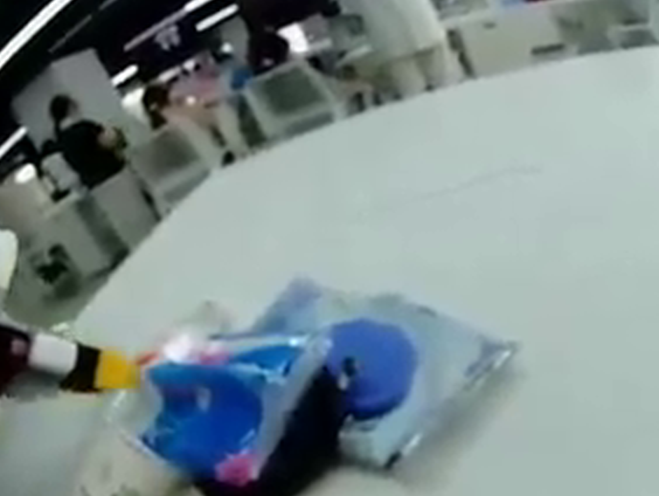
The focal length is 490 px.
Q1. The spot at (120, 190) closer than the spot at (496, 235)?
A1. no

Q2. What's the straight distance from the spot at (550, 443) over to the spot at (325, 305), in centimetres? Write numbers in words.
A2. twenty-two centimetres

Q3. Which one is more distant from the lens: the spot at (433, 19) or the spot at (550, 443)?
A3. the spot at (433, 19)

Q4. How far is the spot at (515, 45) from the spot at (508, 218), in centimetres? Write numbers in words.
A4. three hundred five centimetres

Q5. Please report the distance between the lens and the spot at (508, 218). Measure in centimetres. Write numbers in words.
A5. forty-four centimetres

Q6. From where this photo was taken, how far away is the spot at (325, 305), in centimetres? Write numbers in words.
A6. forty centimetres

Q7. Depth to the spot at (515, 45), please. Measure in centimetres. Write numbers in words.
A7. two hundred ninety-five centimetres

